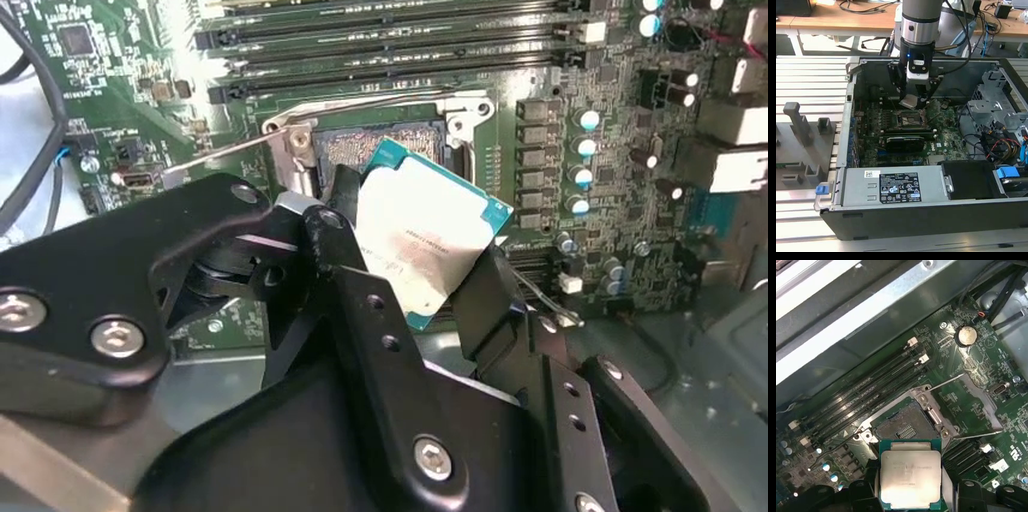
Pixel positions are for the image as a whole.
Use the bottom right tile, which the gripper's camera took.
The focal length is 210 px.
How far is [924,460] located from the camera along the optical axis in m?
0.141

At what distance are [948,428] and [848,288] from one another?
0.182 metres

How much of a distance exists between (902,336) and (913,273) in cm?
14.9

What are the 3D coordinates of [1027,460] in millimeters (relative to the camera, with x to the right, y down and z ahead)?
(146, 87, 240)

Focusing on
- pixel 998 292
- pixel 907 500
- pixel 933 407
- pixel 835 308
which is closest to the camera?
pixel 835 308

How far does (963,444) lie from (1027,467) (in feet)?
0.276

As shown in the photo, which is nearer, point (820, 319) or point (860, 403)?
point (820, 319)

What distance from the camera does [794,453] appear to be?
229mm

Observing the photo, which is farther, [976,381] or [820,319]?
[976,381]

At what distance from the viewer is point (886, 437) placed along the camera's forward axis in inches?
8.90

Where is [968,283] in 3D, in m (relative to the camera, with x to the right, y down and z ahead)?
(0.064, -0.099, 0.202)

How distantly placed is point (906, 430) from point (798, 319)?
0.582 ft

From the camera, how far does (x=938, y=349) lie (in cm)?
22.9

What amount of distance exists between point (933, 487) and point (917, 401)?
0.100 m

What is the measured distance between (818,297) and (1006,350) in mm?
216

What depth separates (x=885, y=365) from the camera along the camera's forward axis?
0.225 metres

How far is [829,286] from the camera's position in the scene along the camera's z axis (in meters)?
0.074

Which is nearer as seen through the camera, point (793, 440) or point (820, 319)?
point (820, 319)

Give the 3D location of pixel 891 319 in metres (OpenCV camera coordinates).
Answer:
(-0.007, -0.047, 0.147)

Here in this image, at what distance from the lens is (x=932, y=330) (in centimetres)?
22.8

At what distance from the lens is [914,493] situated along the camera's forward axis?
0.141 metres

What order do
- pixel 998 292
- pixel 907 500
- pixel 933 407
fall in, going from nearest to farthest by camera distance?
pixel 907 500
pixel 933 407
pixel 998 292

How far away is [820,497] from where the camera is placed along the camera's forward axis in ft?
0.318
